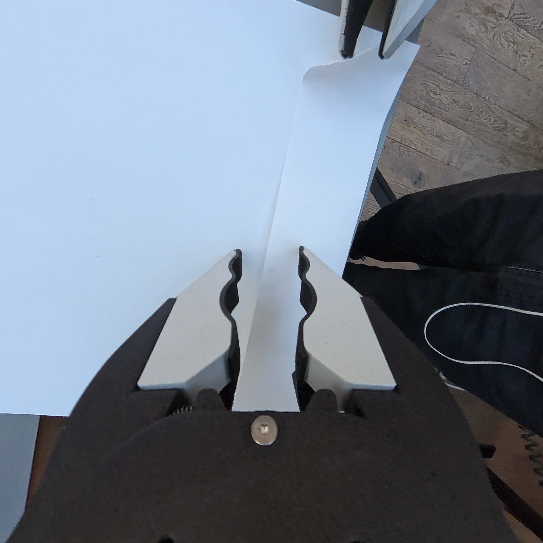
A string stretched from point (168, 365) to point (134, 95) would measure 151 millimetres.
From the viewpoint of this photo, point (60, 32) is 120 millimetres away.
Of point (168, 365) and point (339, 477), nearest the camera position is point (339, 477).
distance from point (496, 18) to point (55, 145) is roughly 1791 millimetres
Checking point (496, 18) against point (134, 95), the farther from the camera turns out to be point (496, 18).
Point (288, 85) has a depth from the camera of 143 millimetres.
Looking through the camera, point (55, 145) is about 128 millimetres away.
